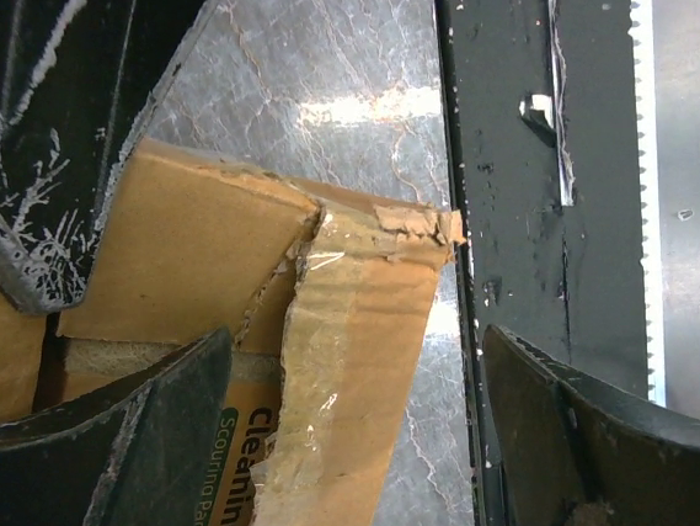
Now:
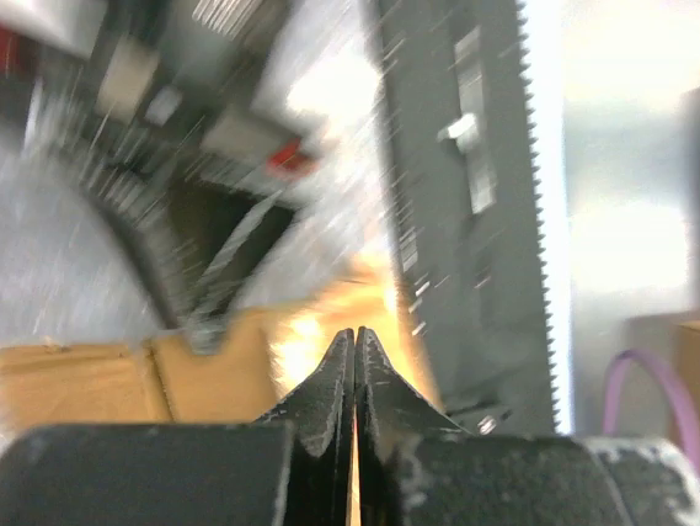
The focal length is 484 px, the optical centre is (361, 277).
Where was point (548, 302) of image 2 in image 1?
[648, 322]
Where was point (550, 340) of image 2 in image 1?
[650, 370]
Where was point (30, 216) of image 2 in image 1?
hidden
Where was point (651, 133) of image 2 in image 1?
out of view
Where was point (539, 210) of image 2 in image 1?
[643, 204]
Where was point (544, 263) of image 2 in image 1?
[646, 272]
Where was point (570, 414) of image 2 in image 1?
hidden
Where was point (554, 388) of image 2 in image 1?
hidden
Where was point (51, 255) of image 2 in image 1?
hidden
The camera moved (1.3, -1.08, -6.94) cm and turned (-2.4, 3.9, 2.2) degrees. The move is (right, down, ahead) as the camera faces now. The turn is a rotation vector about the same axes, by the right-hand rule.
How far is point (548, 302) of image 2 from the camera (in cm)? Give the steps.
In image 1: (648, 322)
Lens distortion: small
With the camera's turn undone = (648, 322) rotated by (2.4, -3.9, -2.2) degrees = (606, 290)
Parallax in x = 606 - 548 = 58 px
Pixels from centre = 606 - 361 = 245 px
Depth = (focal length * move right - pixels from centre * move ahead) / parallax = (484 * 1.3 - 245 * (-6.94)) / 58 = (629.2 - (-1700.3)) / 58 = 2329.5 / 58 = 40.2 cm
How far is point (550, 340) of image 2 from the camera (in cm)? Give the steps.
In image 1: (650, 370)
Lens distortion: small
With the camera's turn undone = (650, 370) rotated by (2.4, -3.9, -2.2) degrees = (608, 336)
Parallax in x = 608 - 550 = 58 px
Pixels from centre = 608 - 361 = 247 px
Depth = (focal length * move right - pixels from centre * move ahead) / parallax = (484 * 1.3 - 247 * (-6.94)) / 58 = (629.2 - (-1714.18)) / 58 = 2343.38 / 58 = 40.4 cm
